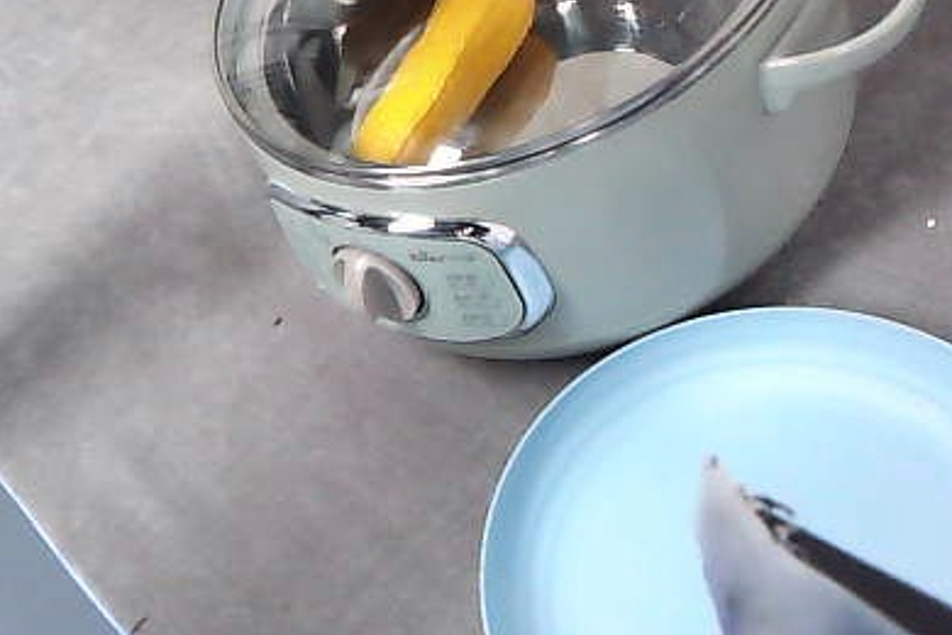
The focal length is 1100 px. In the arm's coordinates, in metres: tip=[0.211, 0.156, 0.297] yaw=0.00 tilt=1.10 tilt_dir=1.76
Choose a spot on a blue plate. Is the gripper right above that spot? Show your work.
Blue plate: pixel (652, 562)
Where the gripper would land: below the image
Gap right in the image ≈ 0.025 m
Gap up in the image ≈ 0.120 m
Image right, in the arm's axes = (cos(yaw), sin(yaw)) = (cos(0.00), sin(0.00)) = (1.000, 0.000)
Image up, in the arm's axes = (-sin(yaw), cos(yaw)) = (0.000, 1.000)
Move = gap right × image right + gap up × image up = 0.025 × (1.000, 0.000) + 0.120 × (0.000, 1.000) = (0.025, 0.120) m
New position = tip + move = (0.211, 0.156) + (0.025, 0.120) = (0.236, 0.276) m
Length of the move = √(0.025² + 0.120²) = 0.123 m
Lined up (within 0.02 m)? 0.123 ≥ 0.02, so no
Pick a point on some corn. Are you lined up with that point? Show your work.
Corn: pixel (443, 62)
Where the gripper would land: below the image
Gap right in the image ≈ -0.016 m
Gap up in the image ≈ 0.321 m
Image right, in the arm's axes = (cos(yaw), sin(yaw)) = (cos(0.00), sin(0.00)) = (1.000, 0.000)
Image up, in the arm's axes = (-sin(yaw), cos(yaw)) = (0.000, 1.000)
Move = gap right × image right + gap up × image up = -0.016 × (1.000, 0.000) + 0.321 × (0.000, 1.000) = (-0.016, 0.321) m
New position = tip + move = (0.211, 0.156) + (-0.016, 0.321) = (0.195, 0.477) m
Length of the move = √((-0.016)² + 0.321²) = 0.321 m
Lined up (within 0.02 m)? 0.321 ≥ 0.02, so no
